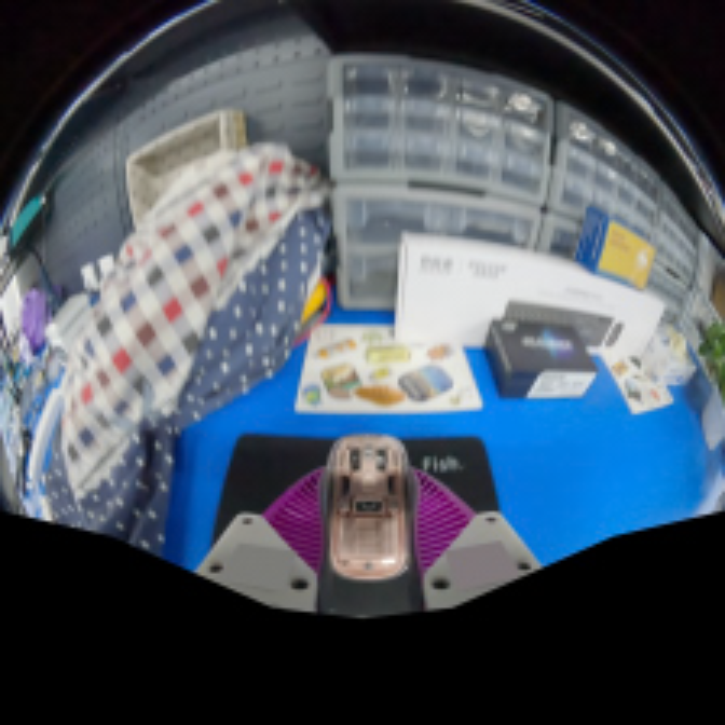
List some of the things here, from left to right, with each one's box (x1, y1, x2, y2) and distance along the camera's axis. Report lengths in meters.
1. checkered cloth: [45, 210, 330, 563], 0.293 m
2. checkered cloth: [61, 146, 327, 495], 0.210 m
3. black mouse pad: [214, 434, 498, 541], 0.251 m
4. sticker sheet: [295, 324, 482, 414], 0.352 m
5. clear plastic drawer cabinet: [333, 184, 541, 311], 0.338 m
6. white keyboard box: [395, 233, 664, 356], 0.324 m
7. small black box: [485, 320, 599, 398], 0.288 m
8. clear plastic drawer cabinet: [537, 210, 583, 259], 0.304 m

